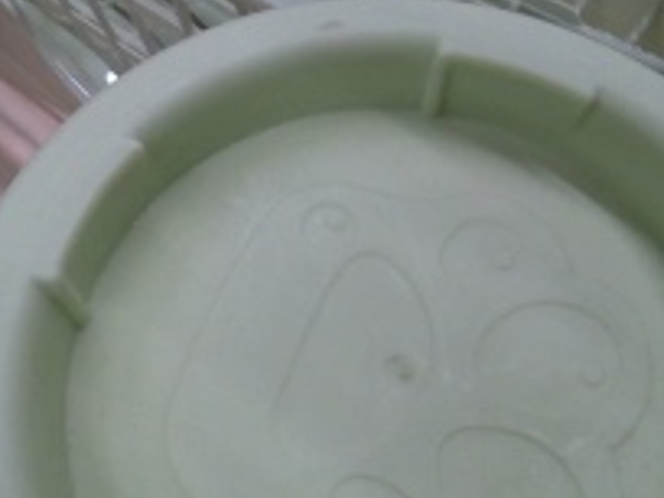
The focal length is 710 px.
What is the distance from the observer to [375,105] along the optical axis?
0.302 ft

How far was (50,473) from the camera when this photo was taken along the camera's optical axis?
0.065 metres

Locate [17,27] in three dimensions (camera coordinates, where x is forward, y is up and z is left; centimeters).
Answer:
(38.3, 12.3, 17.4)

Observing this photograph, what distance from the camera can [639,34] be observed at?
0.327 meters

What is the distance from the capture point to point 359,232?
0.083 metres

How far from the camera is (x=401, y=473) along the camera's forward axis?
0.232 ft

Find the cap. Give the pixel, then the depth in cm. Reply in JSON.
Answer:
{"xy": [424, 379], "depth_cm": 7.5}

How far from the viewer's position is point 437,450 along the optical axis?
72 mm

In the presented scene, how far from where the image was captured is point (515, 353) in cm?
7.7

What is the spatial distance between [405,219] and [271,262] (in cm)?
1.7

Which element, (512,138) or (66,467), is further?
(512,138)

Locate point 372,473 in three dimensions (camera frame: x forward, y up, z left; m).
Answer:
(0.071, -0.022, -0.004)

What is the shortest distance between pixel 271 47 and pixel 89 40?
0.278m

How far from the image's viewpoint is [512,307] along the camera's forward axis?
0.080 meters

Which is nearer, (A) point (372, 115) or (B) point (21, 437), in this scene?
(B) point (21, 437)

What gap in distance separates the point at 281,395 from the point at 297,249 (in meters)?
0.017
